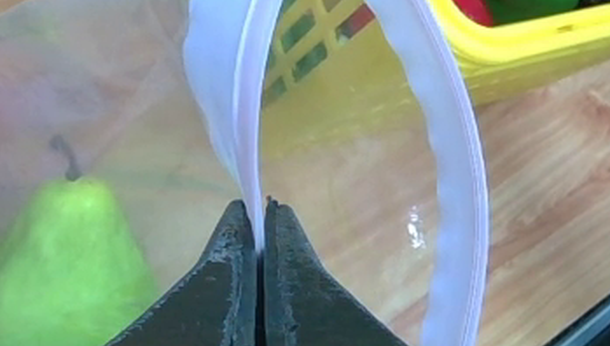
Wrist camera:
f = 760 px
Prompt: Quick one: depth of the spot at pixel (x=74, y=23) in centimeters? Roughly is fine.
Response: Approx. 42 cm.

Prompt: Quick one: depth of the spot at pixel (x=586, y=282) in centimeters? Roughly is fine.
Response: Approx. 55 cm.

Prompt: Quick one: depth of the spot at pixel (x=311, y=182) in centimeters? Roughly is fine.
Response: Approx. 47 cm.

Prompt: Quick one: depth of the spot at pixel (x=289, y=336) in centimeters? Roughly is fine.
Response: Approx. 9 cm.

